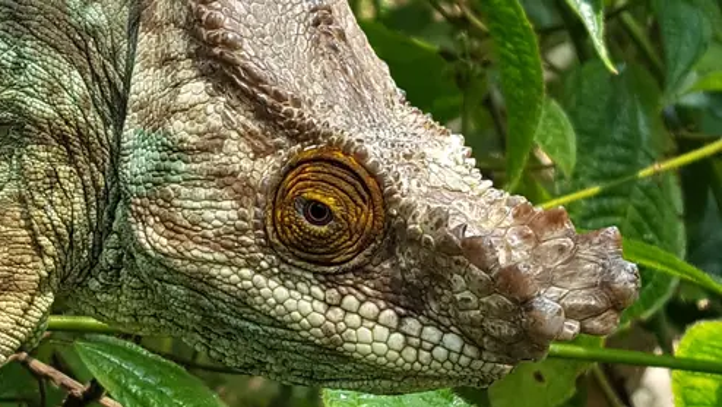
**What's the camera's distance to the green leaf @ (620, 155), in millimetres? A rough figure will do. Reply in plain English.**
Estimated at 312mm.

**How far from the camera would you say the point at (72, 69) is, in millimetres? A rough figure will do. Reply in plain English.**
Close to 210mm.

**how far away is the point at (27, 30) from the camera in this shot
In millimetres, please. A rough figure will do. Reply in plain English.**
Maybe 212mm.

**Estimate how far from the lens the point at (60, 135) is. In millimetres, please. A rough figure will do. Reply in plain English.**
209mm, roughly.

